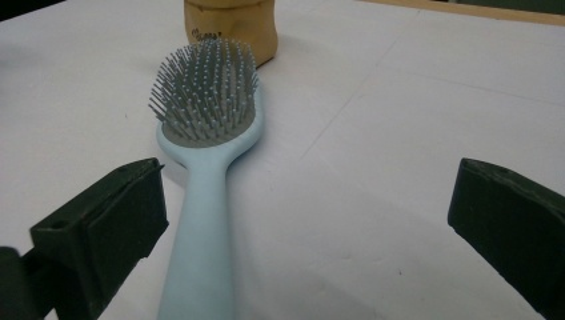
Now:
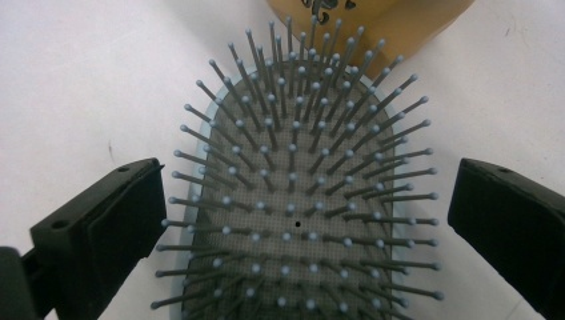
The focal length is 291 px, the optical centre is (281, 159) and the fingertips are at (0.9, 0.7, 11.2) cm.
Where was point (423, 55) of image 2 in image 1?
[277, 59]
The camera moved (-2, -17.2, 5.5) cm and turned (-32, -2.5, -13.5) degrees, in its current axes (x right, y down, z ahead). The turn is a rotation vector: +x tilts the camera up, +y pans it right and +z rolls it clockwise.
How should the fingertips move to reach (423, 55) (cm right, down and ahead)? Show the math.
In image 1: (277, 59)
Lens distortion: small
Corrected for the turn = (277, 59) rotated by (32, 2.5, 13.5) degrees = (352, -193)
Parallax in y = -193 − 55 = -248 px
Pixels from centre = -193 − 159 = -352 px
Depth = (focal length × move down − pixels from centre × move ahead) / parallax = (291 × (-17.2) − (-352) × 5.5) / (-248) = (-5005.2 − (-1936)) / (-248) = -3069.2 / (-248) = 12.4 cm
Right of the camera = (x − centre x) × depth / focal length = (423 − 281) × 12.4 / 291 = 6.1 cm
Down from the camera = (y − centre y) × depth / focal length = (55 − 159) × 12.4 / 291 = -4.4 cm
From the fingertips = (right, down, depth) − fingertips = (6.1, -4.4, 12.4) − (0.9, 0.7, 11.2) = (5.2, -5.1, 1.2) cm
Between the fingers? no
